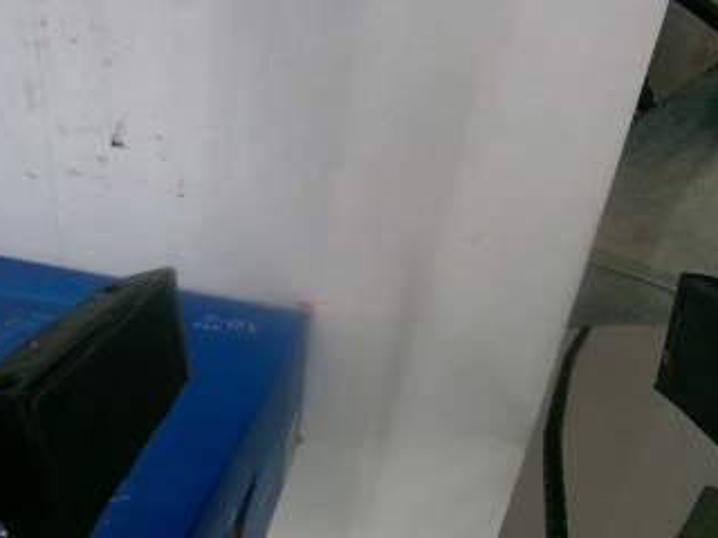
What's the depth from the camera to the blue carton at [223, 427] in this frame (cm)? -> Approx. 19.0 cm.
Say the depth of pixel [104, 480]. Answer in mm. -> Approx. 72 mm.
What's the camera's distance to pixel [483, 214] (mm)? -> Approx. 246 mm.
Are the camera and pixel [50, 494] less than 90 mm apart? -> Yes.
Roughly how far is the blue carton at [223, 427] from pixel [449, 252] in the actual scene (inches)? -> Approx. 5.5 in.
